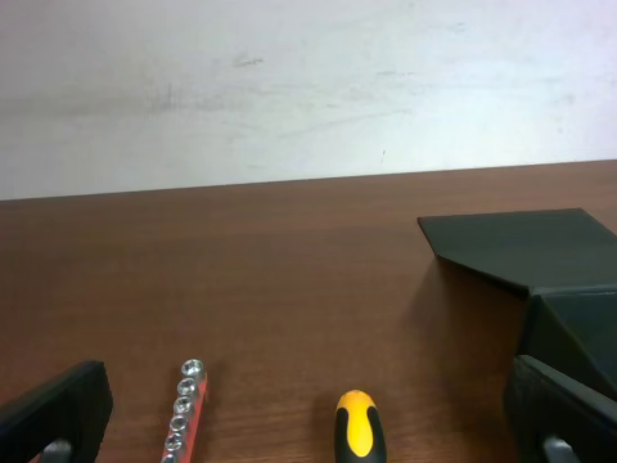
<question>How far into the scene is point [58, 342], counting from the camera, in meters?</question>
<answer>About 0.344 m.</answer>
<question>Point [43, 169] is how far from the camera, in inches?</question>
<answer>About 22.5 in.</answer>
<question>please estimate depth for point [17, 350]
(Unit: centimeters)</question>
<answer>About 33.9 cm.</answer>
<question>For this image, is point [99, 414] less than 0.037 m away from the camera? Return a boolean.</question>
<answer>False</answer>
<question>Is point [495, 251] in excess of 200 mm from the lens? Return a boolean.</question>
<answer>True</answer>
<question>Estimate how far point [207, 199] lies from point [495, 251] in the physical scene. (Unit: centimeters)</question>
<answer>About 36.4 cm.</answer>
